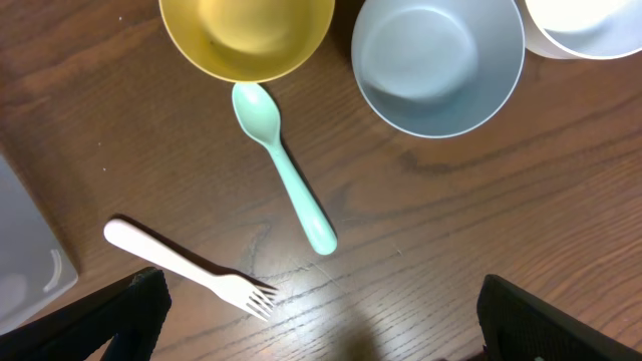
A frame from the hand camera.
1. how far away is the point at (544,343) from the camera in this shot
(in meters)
0.068 m
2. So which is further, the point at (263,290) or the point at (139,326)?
the point at (263,290)
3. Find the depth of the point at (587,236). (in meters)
0.288 m
